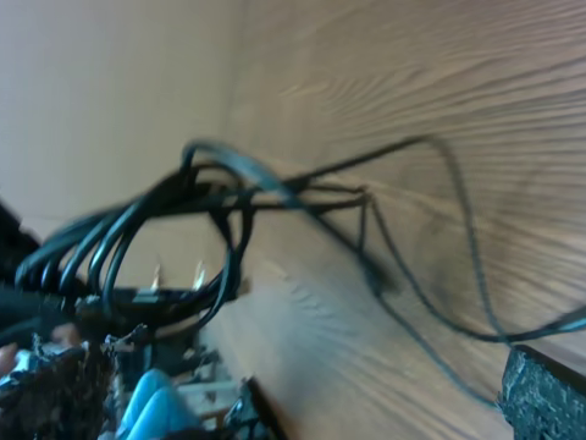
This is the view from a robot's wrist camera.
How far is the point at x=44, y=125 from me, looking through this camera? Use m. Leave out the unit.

0.834

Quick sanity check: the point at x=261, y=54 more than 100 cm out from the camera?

no

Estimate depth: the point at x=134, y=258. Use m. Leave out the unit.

0.980

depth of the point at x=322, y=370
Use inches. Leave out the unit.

19.0

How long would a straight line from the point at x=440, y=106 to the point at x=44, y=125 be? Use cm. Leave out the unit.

80.8

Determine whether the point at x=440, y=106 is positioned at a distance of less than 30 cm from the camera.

no

